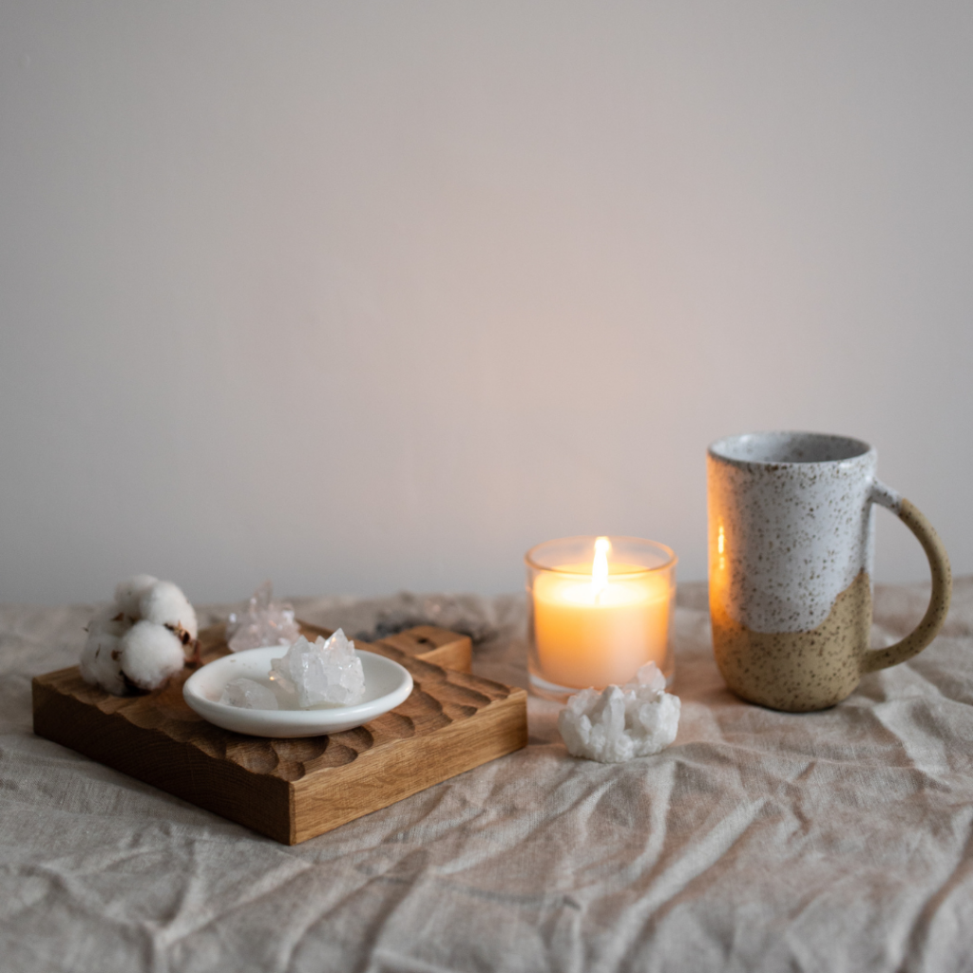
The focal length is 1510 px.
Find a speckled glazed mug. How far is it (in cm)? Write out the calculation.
Location: (804, 566)
Endpoints: (791, 432), (817, 708)
Size in the image = √((817 - 791)² + (708 - 432)²) = 277 px
Real size ≈ 13.4 cm
Depth = focal length · real size / size in the image = 1510 · 13.4 / 277 = 73.0 cm
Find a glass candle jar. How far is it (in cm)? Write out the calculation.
Location: (599, 611)
Endpoints: (538, 693), (651, 541)
Size in the image = √((651 - 538)² + (693 - 541)²) = 189 px
Real size ≈ 9.6 cm
Depth = focal length · real size / size in the image = 1510 · 9.6 / 189 = 76.7 cm
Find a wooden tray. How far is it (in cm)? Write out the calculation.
Location: (294, 767)
Endpoints: (41, 735), (524, 732)
Size in the image = √((524 - 41)² + (735 - 732)²) = 483 px
Real size ≈ 21.1 cm
Depth = focal length · real size / size in the image = 1510 · 21.1 / 483 = 66.0 cm
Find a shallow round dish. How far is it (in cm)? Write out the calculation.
Location: (290, 717)
Endpoints: (183, 696), (407, 696)
Size in the image = 407 - 183 = 224 px
Real size ≈ 9.7 cm
Depth = focal length · real size / size in the image = 1510 · 9.7 / 224 = 65.4 cm
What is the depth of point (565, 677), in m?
0.767
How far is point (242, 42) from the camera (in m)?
0.947
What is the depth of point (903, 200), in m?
1.008
